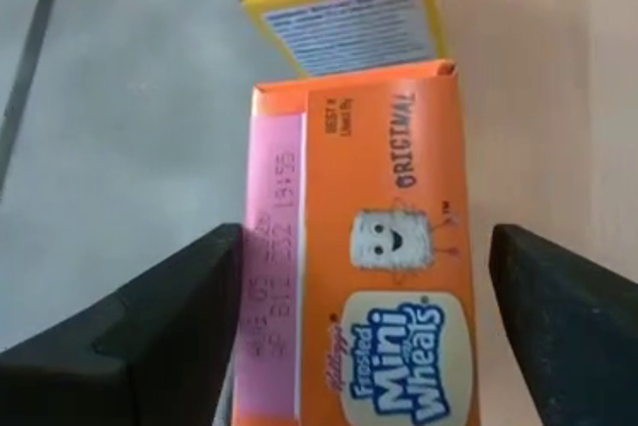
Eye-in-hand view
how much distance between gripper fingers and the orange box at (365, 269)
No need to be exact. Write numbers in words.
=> two centimetres
